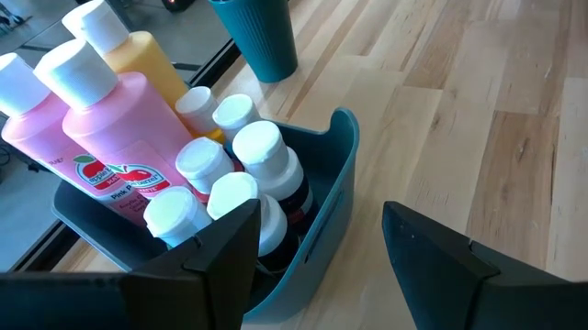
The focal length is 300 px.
### Consider two statements: the small white-capped paint bottles at column 262, row 159 is to the right of the pink squeeze bottles at column 111, row 137, and the small white-capped paint bottles at column 262, row 159 is to the left of the pink squeeze bottles at column 111, row 137. Which statement holds, the first claim or the second claim?
(A) the second claim
(B) the first claim
B

### With the camera turned upside down around its lens axis, which side of the small white-capped paint bottles at column 262, row 159 would the pink squeeze bottles at column 111, row 137 be on, left or right?
(A) right
(B) left
A

### Is more or less of the yellow squeeze bottle at column 152, row 59 found on the photo's right half than on its left half?
(A) more
(B) less
B

